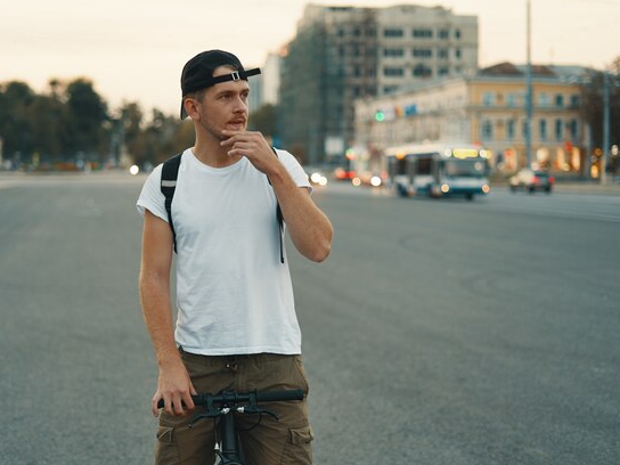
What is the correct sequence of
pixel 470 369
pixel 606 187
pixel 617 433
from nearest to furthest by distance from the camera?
pixel 617 433, pixel 470 369, pixel 606 187

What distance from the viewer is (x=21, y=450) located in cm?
535

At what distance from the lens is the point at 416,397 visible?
6546 millimetres

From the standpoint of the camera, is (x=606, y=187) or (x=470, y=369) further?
(x=606, y=187)

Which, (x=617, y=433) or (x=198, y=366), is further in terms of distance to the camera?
(x=617, y=433)

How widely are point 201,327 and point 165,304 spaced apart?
0.45 ft

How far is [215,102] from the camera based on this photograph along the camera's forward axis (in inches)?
113

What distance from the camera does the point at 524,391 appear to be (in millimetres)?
6663

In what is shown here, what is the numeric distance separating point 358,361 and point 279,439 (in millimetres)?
4858

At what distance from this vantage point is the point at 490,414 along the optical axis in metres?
6.07

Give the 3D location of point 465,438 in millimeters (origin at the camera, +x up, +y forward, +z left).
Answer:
(-1207, 5521, -913)

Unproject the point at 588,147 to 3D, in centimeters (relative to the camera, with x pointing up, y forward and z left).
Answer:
(721, 8005, -2365)

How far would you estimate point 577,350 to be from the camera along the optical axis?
808cm

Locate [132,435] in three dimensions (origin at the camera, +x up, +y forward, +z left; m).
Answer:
(-1.23, 5.64, 1.07)

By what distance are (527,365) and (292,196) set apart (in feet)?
17.1

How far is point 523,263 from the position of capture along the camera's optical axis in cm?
1479

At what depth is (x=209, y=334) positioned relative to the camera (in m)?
2.94

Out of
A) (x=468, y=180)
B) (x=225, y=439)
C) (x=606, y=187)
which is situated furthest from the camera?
(x=606, y=187)

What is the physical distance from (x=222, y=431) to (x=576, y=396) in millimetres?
4233

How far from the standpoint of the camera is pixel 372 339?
28.7ft

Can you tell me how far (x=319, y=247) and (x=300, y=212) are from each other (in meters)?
0.14

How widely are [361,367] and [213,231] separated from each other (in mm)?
4813

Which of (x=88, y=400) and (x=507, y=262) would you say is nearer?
(x=88, y=400)
